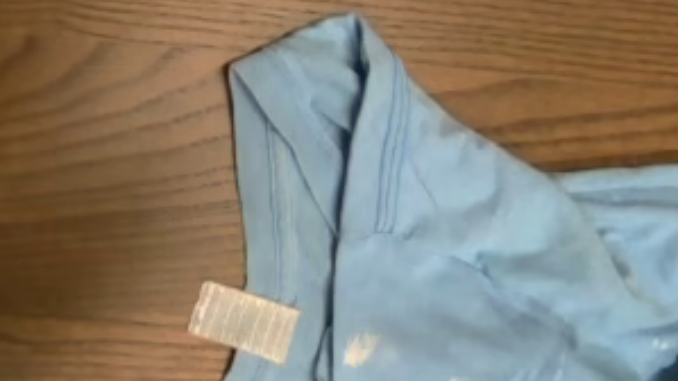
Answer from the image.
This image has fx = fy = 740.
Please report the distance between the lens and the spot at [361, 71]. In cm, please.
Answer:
34.0
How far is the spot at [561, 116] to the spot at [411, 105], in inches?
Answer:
3.3
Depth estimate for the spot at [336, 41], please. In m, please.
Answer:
0.338
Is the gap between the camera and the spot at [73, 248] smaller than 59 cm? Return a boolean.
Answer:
True
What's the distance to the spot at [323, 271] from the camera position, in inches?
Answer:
13.9
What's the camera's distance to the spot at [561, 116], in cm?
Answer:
38.1
